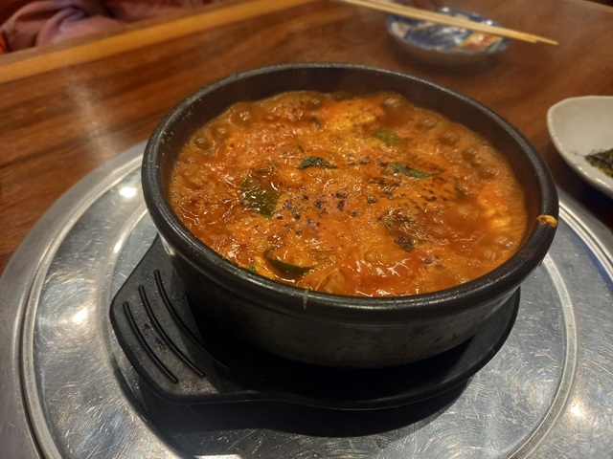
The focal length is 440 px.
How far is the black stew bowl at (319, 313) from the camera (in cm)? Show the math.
Edges: (149, 214), (557, 214)
Actual size ~ 18.9 cm
Size in pixels = 557 - 149 = 408 px
Distance = focal length * actual size / size in pixels = 440 * 18.9 / 408 = 20.4 cm
